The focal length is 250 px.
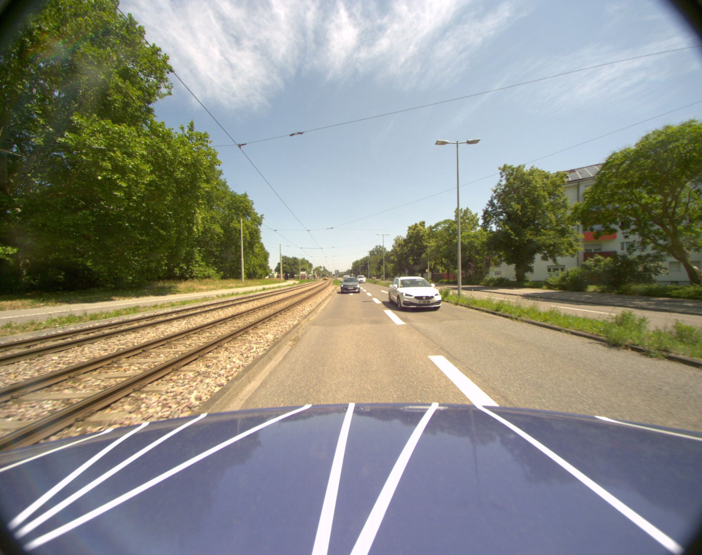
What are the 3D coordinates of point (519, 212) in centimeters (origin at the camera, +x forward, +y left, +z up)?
(2585, -1749, 704)

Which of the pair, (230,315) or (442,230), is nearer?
(230,315)

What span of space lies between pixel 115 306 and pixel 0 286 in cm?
873

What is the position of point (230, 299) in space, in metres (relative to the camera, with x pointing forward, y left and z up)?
(17.16, 8.49, -1.30)

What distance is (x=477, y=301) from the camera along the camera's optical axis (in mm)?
10879

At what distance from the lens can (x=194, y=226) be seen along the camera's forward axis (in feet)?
74.0

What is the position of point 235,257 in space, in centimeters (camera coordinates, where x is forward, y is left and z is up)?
(4277, 2022, 388)

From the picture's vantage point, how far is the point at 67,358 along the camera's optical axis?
499 centimetres

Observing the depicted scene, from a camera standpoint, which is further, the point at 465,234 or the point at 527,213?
the point at 465,234

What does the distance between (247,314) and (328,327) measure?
4109 mm

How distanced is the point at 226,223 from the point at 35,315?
35.2m

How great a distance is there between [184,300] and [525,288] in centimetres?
2516

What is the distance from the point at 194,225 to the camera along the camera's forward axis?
22.6m

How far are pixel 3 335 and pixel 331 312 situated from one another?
376 inches

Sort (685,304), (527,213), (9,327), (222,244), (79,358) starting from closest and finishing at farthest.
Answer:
(79,358), (9,327), (685,304), (527,213), (222,244)

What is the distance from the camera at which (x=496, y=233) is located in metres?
27.0

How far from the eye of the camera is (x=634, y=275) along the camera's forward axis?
17.7 m

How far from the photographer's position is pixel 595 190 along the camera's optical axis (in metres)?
15.7

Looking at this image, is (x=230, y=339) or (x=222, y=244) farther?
(x=222, y=244)

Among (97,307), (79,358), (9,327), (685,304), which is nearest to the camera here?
(79,358)

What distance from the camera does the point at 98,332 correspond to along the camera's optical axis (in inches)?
281

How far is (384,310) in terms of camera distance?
1016 cm

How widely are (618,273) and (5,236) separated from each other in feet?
129
